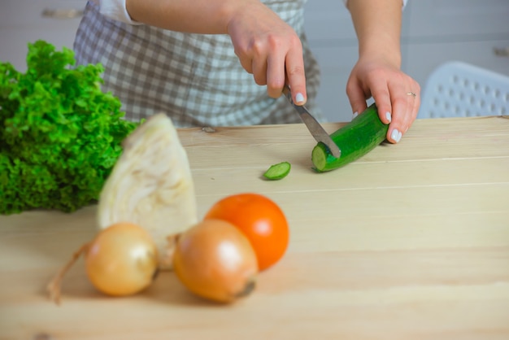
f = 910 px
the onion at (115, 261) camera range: 81.4 cm.
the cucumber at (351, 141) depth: 116.6 cm.
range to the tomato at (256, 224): 87.1 cm.
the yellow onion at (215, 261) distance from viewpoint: 79.4 cm.
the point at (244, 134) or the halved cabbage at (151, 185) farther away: The point at (244, 134).
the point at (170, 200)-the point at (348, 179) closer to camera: The point at (170, 200).
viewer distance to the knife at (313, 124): 117.5 cm.
